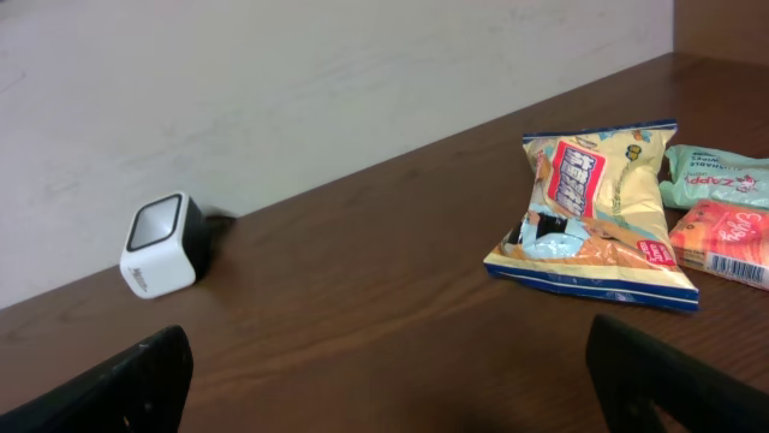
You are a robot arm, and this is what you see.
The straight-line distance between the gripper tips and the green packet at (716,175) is 13.3 inches.
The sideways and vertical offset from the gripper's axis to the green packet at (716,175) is 10.2 inches right and 1.0 inches down.
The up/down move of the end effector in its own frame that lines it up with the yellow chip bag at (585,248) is 2.2 inches down.
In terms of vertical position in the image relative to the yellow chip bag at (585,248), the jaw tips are further down.
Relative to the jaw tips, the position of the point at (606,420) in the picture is lower.
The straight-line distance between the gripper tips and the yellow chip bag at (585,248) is 8.4 inches.
